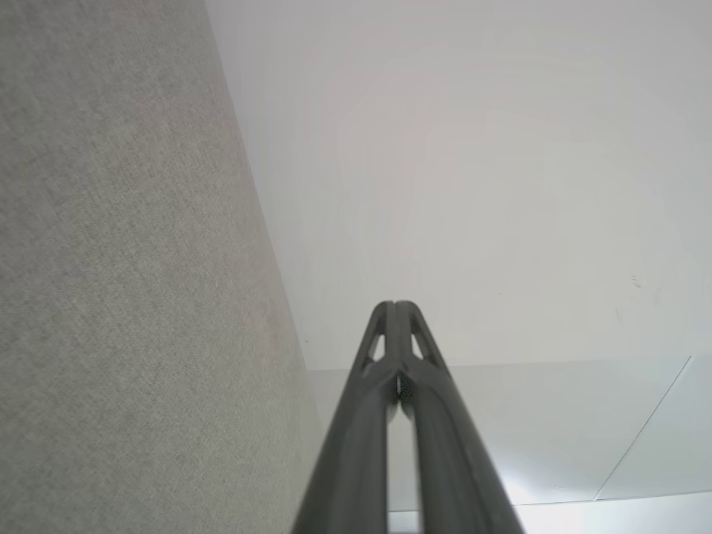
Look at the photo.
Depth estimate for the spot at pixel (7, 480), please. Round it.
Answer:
15 centimetres.
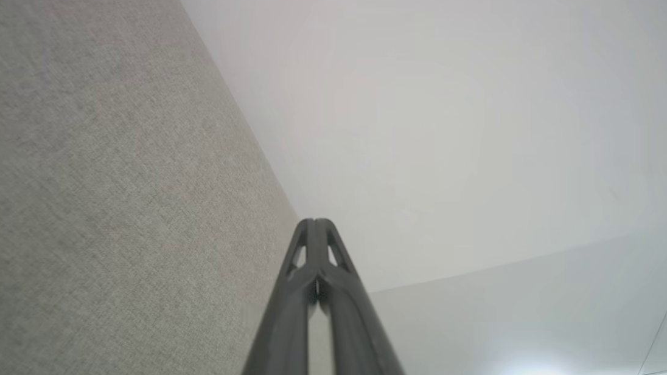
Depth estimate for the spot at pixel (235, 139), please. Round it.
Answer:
35 centimetres.
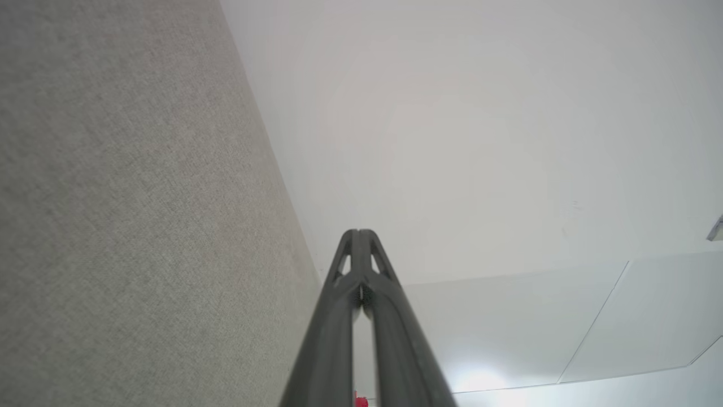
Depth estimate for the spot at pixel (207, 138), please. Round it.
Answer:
24 centimetres.
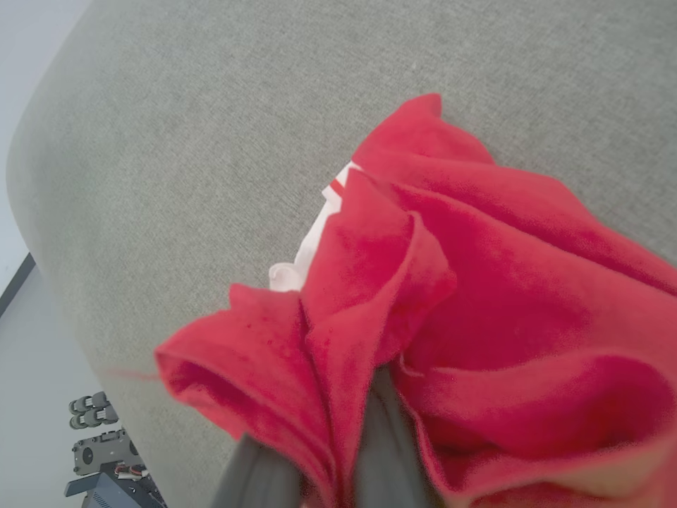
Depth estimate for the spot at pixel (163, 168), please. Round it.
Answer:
23 centimetres.
